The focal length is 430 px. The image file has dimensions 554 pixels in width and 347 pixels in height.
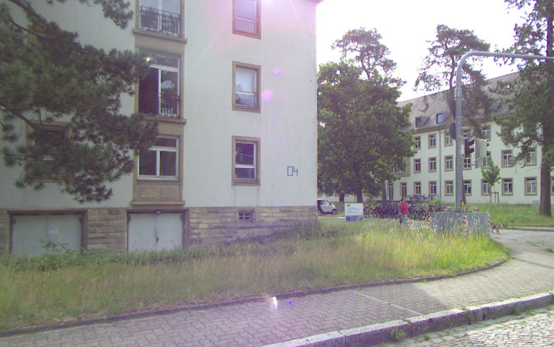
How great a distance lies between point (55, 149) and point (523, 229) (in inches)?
755

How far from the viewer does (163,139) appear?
880 inches

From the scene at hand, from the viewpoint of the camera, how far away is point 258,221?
68.3 ft

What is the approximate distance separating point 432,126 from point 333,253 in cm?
6167

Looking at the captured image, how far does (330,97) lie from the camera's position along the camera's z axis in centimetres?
3394

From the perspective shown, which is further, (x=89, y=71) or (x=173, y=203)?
(x=173, y=203)

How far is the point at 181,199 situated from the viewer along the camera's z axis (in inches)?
745

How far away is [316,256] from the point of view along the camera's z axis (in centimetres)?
789

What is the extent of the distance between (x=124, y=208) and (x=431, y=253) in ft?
43.4

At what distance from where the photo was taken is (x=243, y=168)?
2406 cm

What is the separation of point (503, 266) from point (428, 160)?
60.6 m

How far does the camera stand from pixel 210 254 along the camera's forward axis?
28.6 ft

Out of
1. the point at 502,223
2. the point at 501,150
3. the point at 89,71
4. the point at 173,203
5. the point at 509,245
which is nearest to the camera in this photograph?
the point at 89,71

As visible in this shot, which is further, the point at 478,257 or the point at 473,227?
the point at 473,227

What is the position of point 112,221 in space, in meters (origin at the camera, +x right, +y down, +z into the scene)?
(-6.75, 1.89, 17.48)

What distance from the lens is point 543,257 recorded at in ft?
34.8

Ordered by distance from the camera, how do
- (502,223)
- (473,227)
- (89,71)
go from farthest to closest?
1. (502,223)
2. (473,227)
3. (89,71)

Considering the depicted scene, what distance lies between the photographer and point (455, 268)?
824 centimetres

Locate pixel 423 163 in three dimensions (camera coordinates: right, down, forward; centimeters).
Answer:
(2283, -148, 6654)

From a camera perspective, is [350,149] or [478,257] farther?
[350,149]

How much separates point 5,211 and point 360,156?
2536 centimetres

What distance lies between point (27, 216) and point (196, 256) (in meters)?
10.4

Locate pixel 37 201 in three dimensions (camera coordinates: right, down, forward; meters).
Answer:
(-9.07, 1.03, 16.23)
